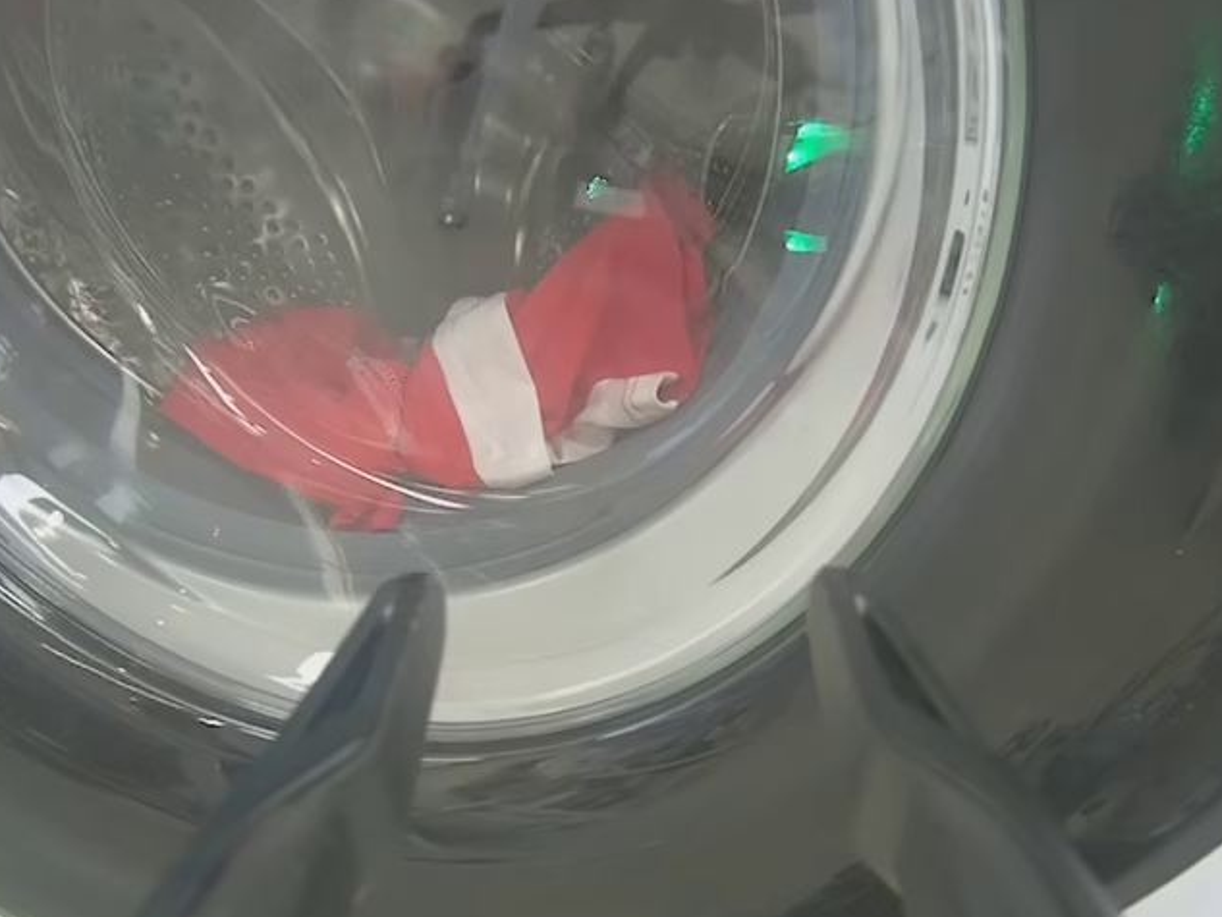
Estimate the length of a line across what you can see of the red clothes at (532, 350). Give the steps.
Physical size ≈ 20.1 cm
Edge pixels: (230, 459), (704, 289)
Size in the image = sqrt((704 - 230)^2 + (459 - 289)^2) = 504 px
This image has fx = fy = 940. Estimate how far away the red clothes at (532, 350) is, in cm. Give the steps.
Depth = focal length * physical size / size in the image = 940 * 20.1 / 504 = 37.5 cm
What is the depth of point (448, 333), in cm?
40.4
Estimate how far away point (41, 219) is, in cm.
33.5
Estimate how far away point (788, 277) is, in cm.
33.1
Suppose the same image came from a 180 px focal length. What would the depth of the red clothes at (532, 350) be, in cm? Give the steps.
Depth = focal length * physical size / size in the image = 180 * 20.1 / 504 = 7.2 cm
